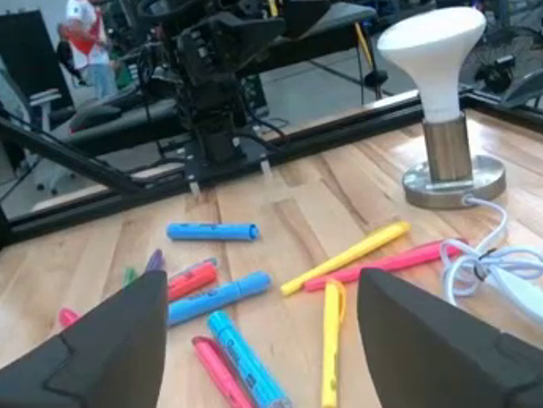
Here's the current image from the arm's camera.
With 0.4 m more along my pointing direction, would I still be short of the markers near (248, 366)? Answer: no
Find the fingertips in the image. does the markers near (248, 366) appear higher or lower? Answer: lower
